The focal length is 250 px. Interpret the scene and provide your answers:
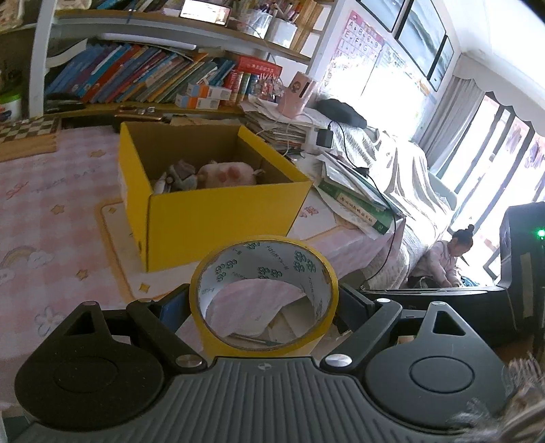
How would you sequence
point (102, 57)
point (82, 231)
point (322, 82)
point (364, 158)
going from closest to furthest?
point (82, 231)
point (102, 57)
point (322, 82)
point (364, 158)

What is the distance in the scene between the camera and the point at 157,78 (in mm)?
657

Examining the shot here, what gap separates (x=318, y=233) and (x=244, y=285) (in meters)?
0.216

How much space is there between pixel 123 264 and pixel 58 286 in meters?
0.095

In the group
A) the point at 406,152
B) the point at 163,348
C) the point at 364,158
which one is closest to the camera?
the point at 163,348

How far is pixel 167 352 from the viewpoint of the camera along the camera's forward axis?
6.2cm

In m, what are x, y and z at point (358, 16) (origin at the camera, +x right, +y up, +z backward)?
(0.591, 1.295, -1.088)

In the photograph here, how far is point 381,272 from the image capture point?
0.867m

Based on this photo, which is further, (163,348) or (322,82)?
(322,82)

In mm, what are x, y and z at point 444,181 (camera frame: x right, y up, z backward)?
(2772, 687, -3142)

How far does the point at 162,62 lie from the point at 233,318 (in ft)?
2.453

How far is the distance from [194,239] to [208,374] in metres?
0.258

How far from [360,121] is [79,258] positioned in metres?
1.583

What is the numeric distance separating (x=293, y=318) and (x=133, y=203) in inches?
41.61

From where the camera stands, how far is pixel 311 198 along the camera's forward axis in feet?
1.964

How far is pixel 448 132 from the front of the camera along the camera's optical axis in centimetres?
282.4

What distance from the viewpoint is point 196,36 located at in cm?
68.7

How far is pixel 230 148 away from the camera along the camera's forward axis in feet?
1.635

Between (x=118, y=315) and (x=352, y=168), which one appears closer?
(x=118, y=315)

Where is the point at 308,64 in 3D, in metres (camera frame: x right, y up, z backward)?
(0.181, 0.653, -0.867)

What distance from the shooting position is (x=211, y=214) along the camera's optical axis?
0.949 ft

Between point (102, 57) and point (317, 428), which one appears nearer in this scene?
point (317, 428)

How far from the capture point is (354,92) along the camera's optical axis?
1567mm
